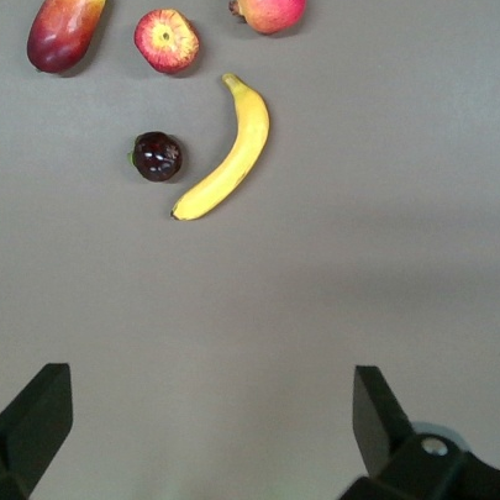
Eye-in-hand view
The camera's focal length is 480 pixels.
Query: How far left or right of the fingertips is the dark fruit at column 157, row 157?
A: left: 9.0 centimeters
B: right: 9.0 centimeters
Result: A
Query: For this image, determine the depth of the dark fruit at column 157, row 157.
A: 86.9 centimeters
B: 56.5 centimeters
Result: B
Query: Would the banana remain out ahead of the end effector after it moves 100 centimeters forward?
A: No
B: Yes
Result: A
Query: I want to point straight at the banana. In my camera view, up or down?
A: up
B: down
Result: A
Query: Hand frame: the dark fruit at column 157, row 157's up/down offset from the tool axis?
A: up: 8.7 centimeters
B: down: 8.7 centimeters
Result: A
